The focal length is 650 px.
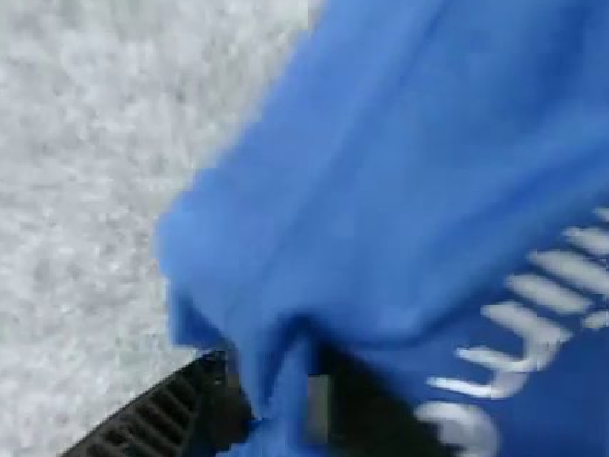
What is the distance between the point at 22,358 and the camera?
11.7 centimetres

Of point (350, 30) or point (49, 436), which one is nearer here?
point (350, 30)

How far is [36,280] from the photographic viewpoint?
0.113 meters

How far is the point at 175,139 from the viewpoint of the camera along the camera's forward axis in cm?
10.8

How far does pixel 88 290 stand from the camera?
0.374ft

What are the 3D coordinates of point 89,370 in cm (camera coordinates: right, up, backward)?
(-4.0, -2.6, -11.8)

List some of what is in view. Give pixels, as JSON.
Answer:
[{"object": "blue shirt", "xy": [500, 159]}]

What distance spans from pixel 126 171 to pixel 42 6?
2.8 centimetres

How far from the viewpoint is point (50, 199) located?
0.360ft

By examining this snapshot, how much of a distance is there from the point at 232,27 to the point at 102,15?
2.1cm

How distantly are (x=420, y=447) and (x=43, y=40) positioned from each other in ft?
0.281

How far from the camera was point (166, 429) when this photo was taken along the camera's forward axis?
0.329 feet

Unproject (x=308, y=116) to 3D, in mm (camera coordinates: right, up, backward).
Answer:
(1, 18, -104)

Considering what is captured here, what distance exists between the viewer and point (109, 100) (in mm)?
106

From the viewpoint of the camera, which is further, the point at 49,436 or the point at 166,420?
the point at 49,436

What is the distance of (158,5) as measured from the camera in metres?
0.103
